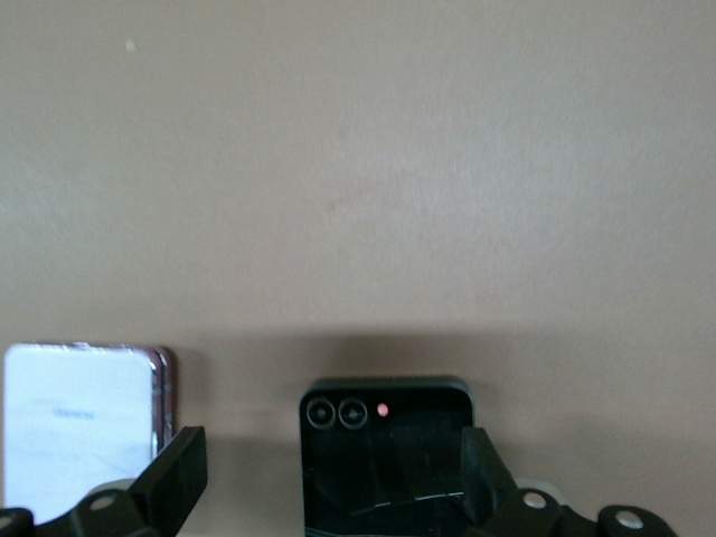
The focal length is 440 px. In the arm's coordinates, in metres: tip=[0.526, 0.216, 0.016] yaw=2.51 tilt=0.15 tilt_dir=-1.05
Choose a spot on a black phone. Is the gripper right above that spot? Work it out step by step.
Black phone: pixel (386, 449)
Spot straight below the gripper: (337, 430)
Offset right in the image ~ 0.019 m
Offset up in the image ~ -0.007 m
Image right, in the arm's axes = (cos(yaw), sin(yaw)) = (cos(2.51), sin(2.51)) = (-0.807, 0.590)
Image up, in the arm's axes = (-sin(yaw), cos(yaw)) = (-0.590, -0.807)
Move = offset right * image right + offset up * image up = 0.019 * (-0.807, 0.590) + (-0.007) * (-0.590, -0.807) = (-0.011, 0.017) m
New position = tip + move = (0.526, 0.216) + (-0.011, 0.017) = (0.515, 0.233) m
Distance to move = sqrt((-0.011)**2 + 0.017**2) = 0.02025 m
Lined up (within 0.02 m)? 0.02025 >= 0.02, so no
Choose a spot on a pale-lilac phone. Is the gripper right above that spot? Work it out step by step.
Pale-lilac phone: pixel (78, 430)
Spot straight below the gripper: (337, 430)
Offset right in the image ~ -0.117 m
Offset up in the image ~ -0.005 m
Image right, in the arm's axes = (cos(yaw), sin(yaw)) = (cos(2.51), sin(2.51)) = (-0.807, 0.590)
Image up, in the arm's axes = (-sin(yaw), cos(yaw)) = (-0.590, -0.807)
Move = offset right * image right + offset up * image up = -0.117 * (-0.807, 0.590) + (-0.005) * (-0.590, -0.807) = (0.097, -0.065) m
New position = tip + move = (0.526, 0.216) + (0.097, -0.065) = (0.623, 0.151) m
Distance to move = sqrt(0.097**2 + (-0.065)**2) = 0.117 m
Lined up (within 0.02 m)? 0.117 >= 0.02, so no
